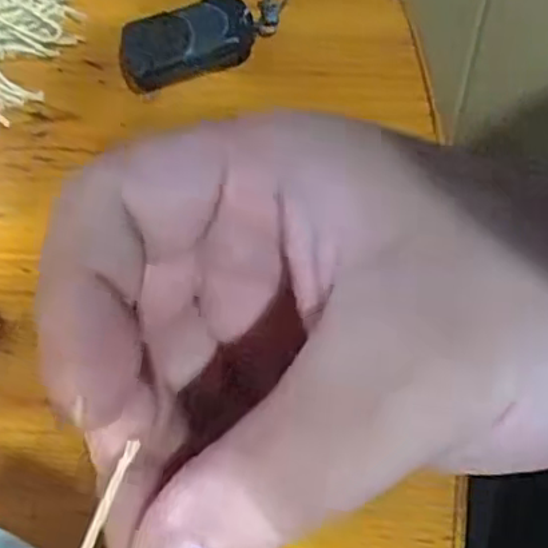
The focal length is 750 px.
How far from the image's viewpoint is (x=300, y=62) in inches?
13.88

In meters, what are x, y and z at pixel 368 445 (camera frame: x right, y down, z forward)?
(0.016, 0.030, 0.130)

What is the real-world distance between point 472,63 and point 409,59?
0.23 meters

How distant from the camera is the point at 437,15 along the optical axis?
21.23 inches

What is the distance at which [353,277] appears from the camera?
13.9 cm

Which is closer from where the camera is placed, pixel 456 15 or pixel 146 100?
pixel 146 100

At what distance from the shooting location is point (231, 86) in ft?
1.14

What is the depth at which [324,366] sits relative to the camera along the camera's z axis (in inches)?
5.19

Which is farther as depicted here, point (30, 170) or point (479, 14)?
point (479, 14)

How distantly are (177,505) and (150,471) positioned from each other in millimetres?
21

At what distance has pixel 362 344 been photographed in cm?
13.1

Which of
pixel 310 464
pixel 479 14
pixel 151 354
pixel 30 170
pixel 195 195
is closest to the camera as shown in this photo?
pixel 310 464

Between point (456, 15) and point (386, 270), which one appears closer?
point (386, 270)

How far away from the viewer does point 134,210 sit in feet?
0.48

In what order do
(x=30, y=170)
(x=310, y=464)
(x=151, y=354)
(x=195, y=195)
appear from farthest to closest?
(x=30, y=170) > (x=151, y=354) > (x=195, y=195) > (x=310, y=464)

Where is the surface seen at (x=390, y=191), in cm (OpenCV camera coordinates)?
(2.3, -1.6, 14.7)

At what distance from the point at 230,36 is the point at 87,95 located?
0.241 ft

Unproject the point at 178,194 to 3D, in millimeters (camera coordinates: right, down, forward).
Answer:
(-19, -16, 149)

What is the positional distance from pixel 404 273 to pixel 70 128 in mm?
254

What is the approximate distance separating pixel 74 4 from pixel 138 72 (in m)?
0.06

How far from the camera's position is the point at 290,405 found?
13.0 centimetres

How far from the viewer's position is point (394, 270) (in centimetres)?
13.7
